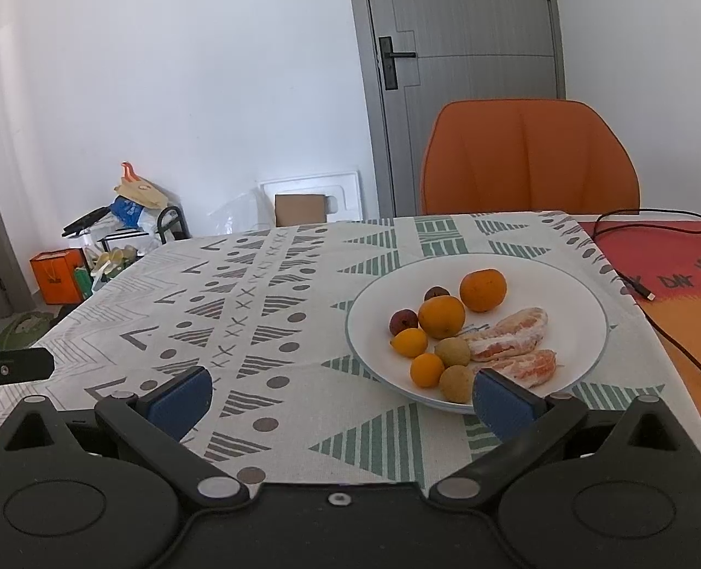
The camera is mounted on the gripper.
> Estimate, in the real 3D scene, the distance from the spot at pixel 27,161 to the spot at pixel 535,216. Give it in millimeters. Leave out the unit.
2819
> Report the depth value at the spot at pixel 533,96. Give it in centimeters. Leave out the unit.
152.1
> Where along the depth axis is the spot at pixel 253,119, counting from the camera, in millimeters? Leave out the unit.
1742
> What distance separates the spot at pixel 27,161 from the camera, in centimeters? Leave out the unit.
193.7
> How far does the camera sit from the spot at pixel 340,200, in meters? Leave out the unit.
1.850
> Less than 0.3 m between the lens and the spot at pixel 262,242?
no
